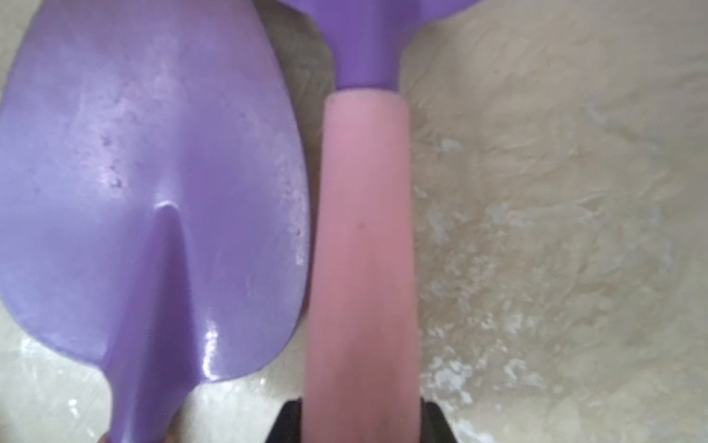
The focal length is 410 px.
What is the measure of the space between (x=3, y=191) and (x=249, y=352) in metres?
0.066

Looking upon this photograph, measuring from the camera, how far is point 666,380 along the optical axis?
12.2cm

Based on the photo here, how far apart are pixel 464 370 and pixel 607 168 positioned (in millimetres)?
66

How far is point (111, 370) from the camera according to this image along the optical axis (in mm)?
107

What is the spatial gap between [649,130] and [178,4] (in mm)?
120

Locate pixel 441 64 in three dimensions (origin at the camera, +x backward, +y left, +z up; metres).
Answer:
(-0.102, -0.022, 0.037)

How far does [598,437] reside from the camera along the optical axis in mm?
125

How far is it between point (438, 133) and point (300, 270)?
48 mm

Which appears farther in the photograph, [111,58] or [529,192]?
[529,192]

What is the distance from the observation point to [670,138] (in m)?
0.109

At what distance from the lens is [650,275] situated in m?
0.116

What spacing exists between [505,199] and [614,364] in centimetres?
5.8

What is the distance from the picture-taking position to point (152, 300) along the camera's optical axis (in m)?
0.104

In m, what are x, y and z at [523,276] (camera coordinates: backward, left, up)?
(-0.114, -0.047, -0.014)

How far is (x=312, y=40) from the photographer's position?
10.0cm

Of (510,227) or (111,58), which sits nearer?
(111,58)

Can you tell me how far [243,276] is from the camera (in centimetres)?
10.5

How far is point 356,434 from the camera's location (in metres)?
0.073

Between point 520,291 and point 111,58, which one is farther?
point 520,291

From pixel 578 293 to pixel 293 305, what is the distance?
0.261 feet

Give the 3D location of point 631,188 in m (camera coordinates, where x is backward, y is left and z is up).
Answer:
(-0.111, -0.076, 0.009)
